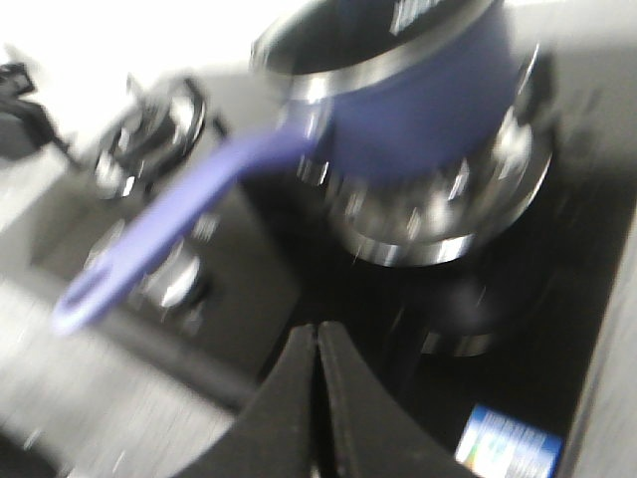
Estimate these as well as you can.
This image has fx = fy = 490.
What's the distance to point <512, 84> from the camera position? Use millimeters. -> about 308 millimeters
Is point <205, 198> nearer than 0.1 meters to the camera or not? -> no
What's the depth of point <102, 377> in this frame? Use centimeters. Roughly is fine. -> about 42 centimeters
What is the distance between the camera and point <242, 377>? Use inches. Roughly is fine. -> about 14 inches
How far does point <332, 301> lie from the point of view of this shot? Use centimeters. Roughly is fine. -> about 38 centimeters
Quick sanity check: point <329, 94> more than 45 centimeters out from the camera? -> no
